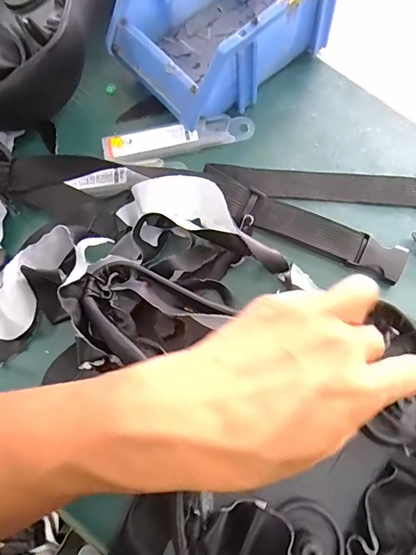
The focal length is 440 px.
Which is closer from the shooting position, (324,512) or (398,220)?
(324,512)

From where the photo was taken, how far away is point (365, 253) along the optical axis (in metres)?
0.323

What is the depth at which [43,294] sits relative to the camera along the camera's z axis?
0.334 m

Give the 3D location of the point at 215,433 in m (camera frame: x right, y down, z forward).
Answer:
(0.003, 0.056, 0.158)

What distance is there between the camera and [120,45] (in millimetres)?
373

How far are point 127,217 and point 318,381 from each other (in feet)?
0.759

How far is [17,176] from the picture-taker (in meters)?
0.352

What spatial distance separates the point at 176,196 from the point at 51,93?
139mm

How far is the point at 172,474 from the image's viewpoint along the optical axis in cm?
15.9

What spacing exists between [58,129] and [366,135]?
10.28 inches

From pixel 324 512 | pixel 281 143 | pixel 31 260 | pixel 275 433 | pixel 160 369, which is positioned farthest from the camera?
pixel 281 143

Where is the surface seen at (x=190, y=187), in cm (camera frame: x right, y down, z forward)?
(-1.3, -6.7, 32.8)

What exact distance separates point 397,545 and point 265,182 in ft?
0.851

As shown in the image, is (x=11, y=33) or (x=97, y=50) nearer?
(x=11, y=33)

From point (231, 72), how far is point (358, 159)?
0.123 meters

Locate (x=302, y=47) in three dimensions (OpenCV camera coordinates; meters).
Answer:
(0.084, -0.206, 0.391)

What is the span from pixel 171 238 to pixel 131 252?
0.032 m

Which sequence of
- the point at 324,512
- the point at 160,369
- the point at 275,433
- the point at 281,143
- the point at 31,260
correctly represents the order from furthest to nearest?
the point at 281,143, the point at 31,260, the point at 324,512, the point at 160,369, the point at 275,433

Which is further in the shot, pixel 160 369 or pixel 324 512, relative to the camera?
pixel 324 512

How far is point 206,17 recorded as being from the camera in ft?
1.354

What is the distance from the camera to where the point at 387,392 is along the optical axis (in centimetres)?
18.2

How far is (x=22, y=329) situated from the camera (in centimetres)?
32.0

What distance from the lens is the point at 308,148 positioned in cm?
36.8
